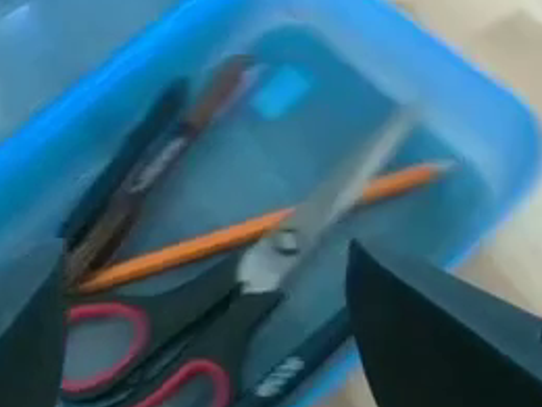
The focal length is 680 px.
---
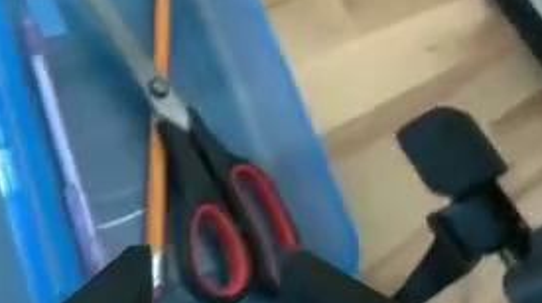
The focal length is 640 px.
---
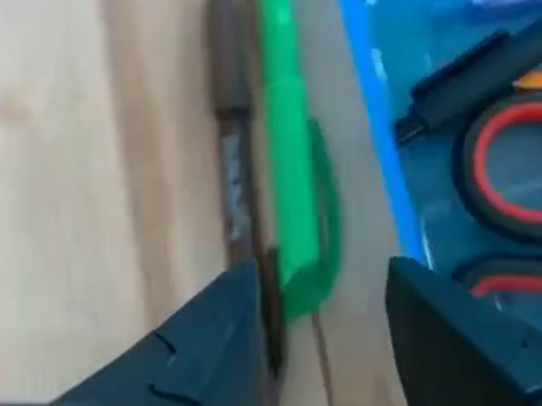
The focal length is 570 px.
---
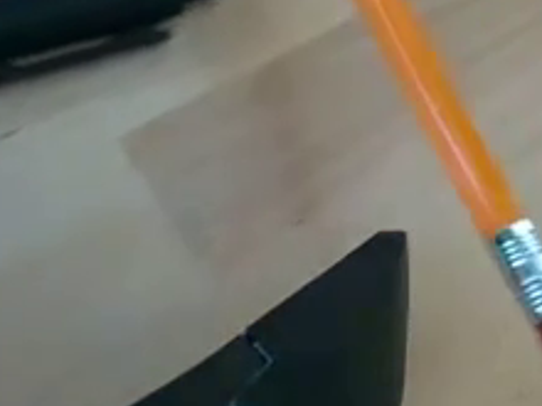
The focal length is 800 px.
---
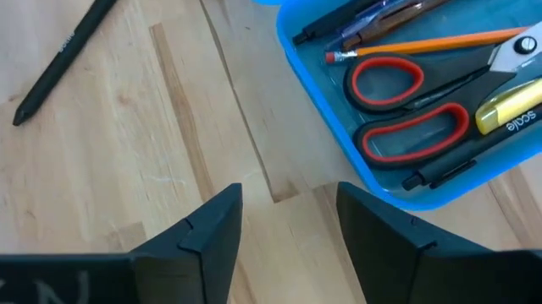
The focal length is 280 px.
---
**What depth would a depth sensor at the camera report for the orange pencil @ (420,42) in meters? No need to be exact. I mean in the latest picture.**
Close to 0.17 metres.

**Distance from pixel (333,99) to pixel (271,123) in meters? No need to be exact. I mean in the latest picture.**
approx 0.04 metres

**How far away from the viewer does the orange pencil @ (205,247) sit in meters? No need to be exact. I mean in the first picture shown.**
The orange pencil @ (205,247) sits about 0.26 metres away.

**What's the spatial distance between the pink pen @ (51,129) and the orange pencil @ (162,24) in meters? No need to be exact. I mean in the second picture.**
Close to 0.09 metres.

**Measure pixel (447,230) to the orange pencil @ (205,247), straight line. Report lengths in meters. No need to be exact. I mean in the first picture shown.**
I get 0.09 metres.

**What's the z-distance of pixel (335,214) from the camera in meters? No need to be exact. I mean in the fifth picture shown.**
Somewhere near 0.17 metres.

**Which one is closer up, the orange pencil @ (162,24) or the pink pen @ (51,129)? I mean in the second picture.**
The pink pen, by the look of it.

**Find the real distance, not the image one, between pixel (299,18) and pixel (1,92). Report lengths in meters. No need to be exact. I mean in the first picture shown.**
Best guess: 0.14 metres.

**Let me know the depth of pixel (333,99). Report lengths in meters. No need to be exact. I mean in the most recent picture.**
It's about 0.18 metres away.

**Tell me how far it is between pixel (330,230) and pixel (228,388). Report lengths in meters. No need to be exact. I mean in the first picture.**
Looks like 0.07 metres.

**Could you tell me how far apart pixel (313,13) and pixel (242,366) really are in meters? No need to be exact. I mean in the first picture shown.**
I'd say 0.16 metres.

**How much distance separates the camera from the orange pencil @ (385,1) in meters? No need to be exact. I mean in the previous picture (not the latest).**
Close to 0.16 metres.

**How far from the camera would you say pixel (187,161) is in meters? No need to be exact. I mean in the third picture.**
0.16 metres or so.

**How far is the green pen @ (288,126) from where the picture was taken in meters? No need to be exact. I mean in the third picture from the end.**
Roughly 0.15 metres.

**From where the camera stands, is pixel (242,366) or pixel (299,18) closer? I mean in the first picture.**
The nearer one is pixel (242,366).

